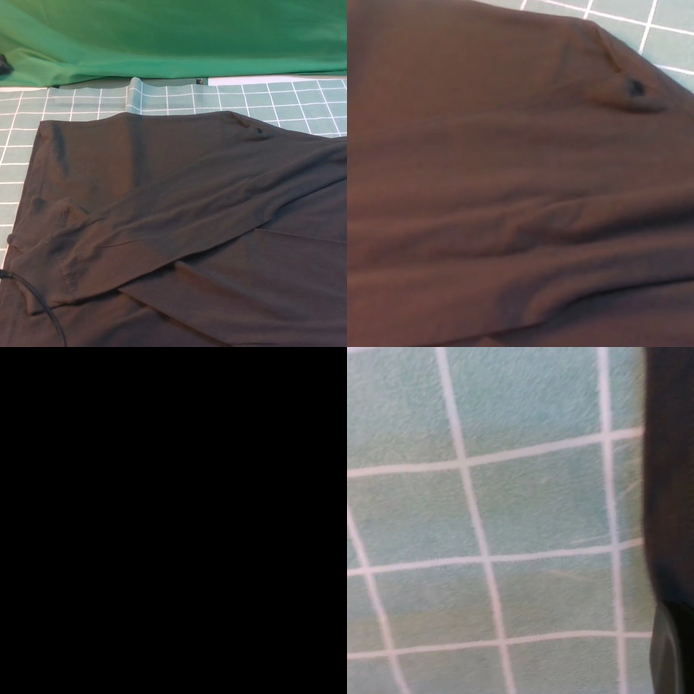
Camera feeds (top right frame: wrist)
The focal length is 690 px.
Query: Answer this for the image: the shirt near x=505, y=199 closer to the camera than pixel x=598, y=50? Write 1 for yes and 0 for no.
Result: 1
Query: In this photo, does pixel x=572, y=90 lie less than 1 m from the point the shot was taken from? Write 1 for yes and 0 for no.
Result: 1
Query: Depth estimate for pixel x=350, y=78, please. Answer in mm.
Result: It's 500 mm away.
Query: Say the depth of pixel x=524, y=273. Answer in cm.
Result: That's 39.9 cm.
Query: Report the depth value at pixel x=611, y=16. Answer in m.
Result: Close to 0.533 m.
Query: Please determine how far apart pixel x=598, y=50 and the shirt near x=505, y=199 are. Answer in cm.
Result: Around 14.0 cm, point to point.
